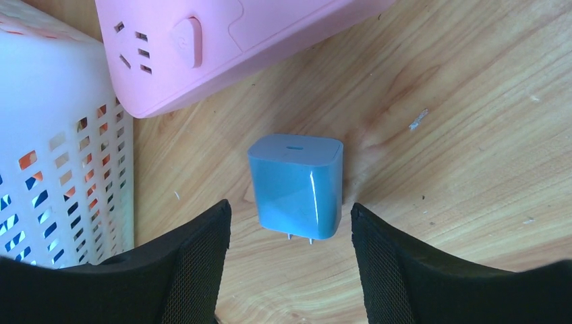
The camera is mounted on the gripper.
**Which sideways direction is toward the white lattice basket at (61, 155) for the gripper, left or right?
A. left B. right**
A

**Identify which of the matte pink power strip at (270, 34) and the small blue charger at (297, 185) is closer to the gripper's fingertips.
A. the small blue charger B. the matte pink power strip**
A

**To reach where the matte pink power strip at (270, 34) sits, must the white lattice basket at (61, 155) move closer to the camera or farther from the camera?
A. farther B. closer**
B

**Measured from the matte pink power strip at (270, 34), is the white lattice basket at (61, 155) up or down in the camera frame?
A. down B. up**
A

